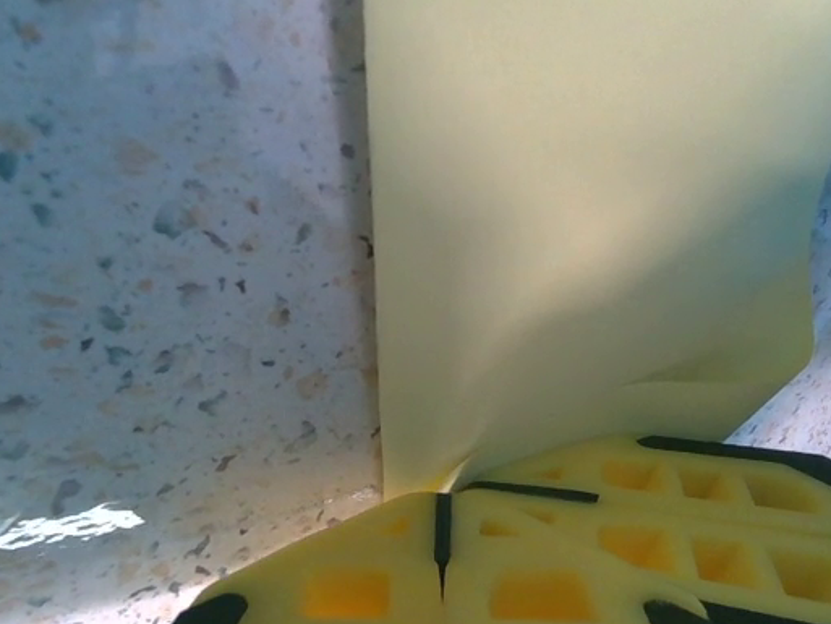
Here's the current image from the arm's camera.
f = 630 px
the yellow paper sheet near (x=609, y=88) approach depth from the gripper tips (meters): 0.017
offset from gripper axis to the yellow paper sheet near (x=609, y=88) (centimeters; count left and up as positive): [-2.1, 6.0]
